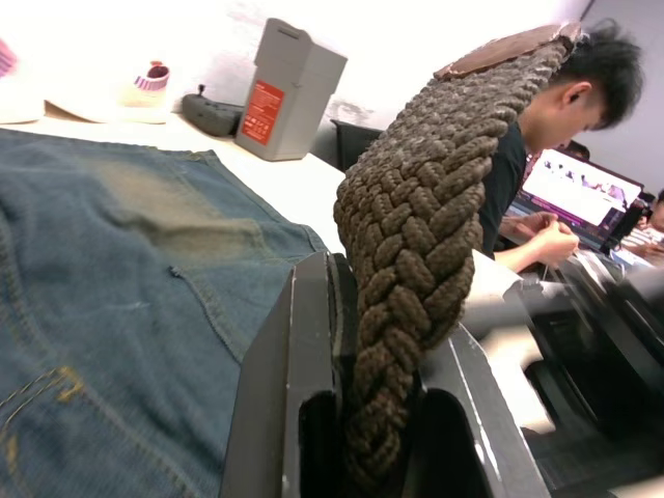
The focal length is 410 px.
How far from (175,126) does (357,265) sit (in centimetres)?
58.5

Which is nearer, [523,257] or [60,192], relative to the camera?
[60,192]

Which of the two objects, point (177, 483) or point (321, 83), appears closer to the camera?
point (177, 483)

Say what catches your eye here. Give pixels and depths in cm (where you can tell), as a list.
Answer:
- braided belt (414, 238): 6.1 cm
- laptop (582, 191)
- grey box (292, 87): 58.4 cm
- person (550, 115): 92.1 cm

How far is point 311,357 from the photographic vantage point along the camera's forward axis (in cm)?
6.0

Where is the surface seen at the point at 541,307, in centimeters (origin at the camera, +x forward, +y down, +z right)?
(14.3, 2.1, 7.5)

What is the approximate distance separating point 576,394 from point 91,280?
23.9 cm

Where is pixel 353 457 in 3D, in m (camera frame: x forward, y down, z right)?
(0.058, 0.030, 0.003)

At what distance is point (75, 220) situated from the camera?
0.812 ft

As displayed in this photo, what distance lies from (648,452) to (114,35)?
615 millimetres

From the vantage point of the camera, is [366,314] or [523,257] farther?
[523,257]

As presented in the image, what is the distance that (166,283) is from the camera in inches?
10.26

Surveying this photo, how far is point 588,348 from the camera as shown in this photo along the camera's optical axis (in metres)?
0.126

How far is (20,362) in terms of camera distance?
17.6 centimetres

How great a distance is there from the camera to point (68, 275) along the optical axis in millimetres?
226

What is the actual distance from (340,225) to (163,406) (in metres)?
0.150

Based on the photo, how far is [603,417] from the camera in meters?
0.118

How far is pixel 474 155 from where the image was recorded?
6.2 centimetres
